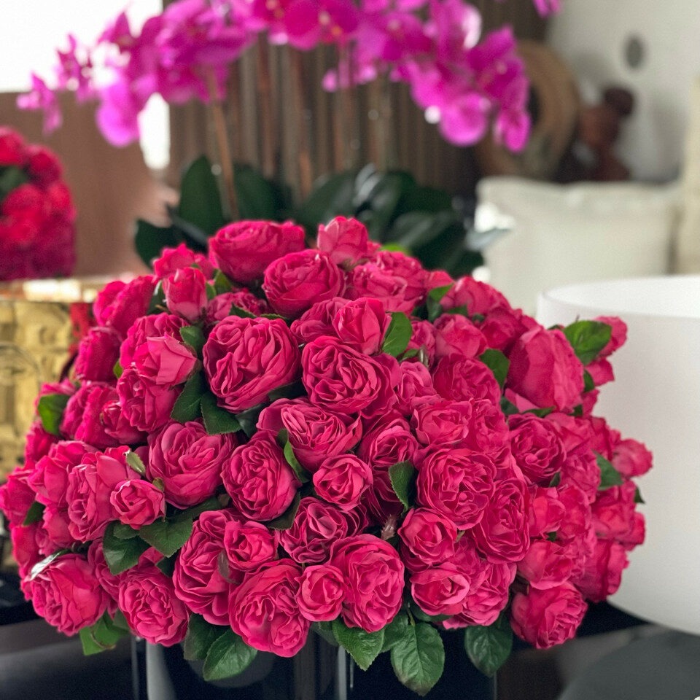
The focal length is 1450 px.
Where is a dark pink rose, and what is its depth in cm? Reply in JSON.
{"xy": [205, 568], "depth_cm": 100.4}
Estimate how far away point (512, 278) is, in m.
3.645
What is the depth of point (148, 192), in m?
3.119
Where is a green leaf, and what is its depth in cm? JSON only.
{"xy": [200, 197], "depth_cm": 160.8}
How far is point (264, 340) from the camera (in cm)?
100.9
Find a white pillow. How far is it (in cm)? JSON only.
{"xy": [574, 233], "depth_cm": 353.0}
